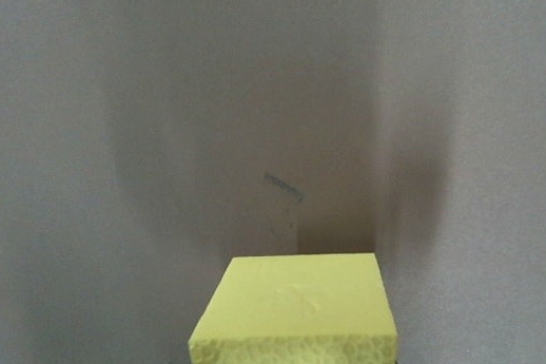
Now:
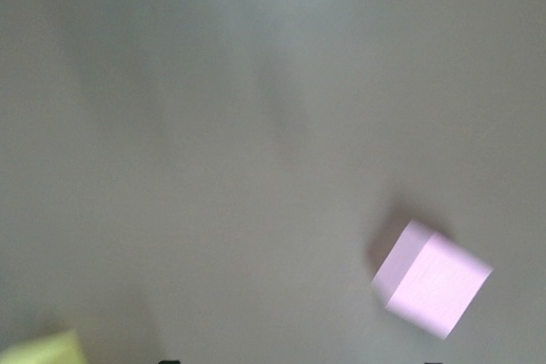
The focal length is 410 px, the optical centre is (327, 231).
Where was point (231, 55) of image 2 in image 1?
out of view
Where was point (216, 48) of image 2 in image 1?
out of view
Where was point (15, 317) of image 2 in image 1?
[271, 182]
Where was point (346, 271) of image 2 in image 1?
out of view
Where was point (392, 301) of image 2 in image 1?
out of view
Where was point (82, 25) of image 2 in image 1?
out of view
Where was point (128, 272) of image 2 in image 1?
[530, 160]
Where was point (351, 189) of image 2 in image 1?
out of view
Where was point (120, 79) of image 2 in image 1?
out of view
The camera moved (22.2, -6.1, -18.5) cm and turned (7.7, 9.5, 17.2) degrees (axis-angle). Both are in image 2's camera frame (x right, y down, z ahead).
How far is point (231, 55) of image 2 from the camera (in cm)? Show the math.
Same point in image 1: out of view, so can't triangulate
Depth by eye ≈ 33.7 cm
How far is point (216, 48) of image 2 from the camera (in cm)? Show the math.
Same point in image 1: out of view, so can't triangulate
Depth by eye ≈ 33.5 cm
